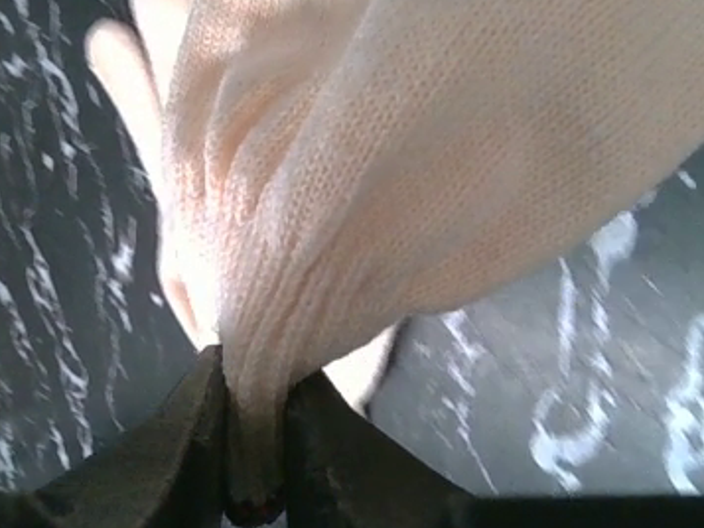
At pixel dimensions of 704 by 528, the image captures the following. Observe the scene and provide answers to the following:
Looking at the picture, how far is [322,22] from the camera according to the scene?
0.132 metres

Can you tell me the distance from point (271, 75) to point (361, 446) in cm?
6.7

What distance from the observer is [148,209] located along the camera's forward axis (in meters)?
0.329

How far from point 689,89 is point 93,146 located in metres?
0.280

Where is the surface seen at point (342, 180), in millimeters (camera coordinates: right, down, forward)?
(-2, -12, 110)

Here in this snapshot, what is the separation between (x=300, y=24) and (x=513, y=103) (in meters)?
0.044

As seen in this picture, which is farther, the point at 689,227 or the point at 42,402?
the point at 42,402

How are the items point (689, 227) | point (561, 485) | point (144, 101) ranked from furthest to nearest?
1. point (144, 101)
2. point (561, 485)
3. point (689, 227)

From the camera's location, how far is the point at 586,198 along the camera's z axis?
0.393 feet

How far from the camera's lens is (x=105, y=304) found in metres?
0.377

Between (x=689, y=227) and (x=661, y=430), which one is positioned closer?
(x=689, y=227)

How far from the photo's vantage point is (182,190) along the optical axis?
13.7 cm

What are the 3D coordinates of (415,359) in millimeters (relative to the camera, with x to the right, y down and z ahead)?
(21, 33, 267)

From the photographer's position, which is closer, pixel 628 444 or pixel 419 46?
pixel 419 46

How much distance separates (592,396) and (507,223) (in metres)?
0.127

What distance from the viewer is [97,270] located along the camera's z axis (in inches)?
14.67

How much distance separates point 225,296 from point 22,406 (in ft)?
1.388

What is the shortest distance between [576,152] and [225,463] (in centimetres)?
7.0

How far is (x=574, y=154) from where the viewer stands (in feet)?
0.381

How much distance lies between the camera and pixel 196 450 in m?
0.089

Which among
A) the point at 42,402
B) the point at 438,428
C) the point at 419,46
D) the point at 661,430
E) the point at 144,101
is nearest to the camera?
the point at 419,46

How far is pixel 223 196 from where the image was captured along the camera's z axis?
0.414ft

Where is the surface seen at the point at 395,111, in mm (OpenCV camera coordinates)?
(6, -21, 108)
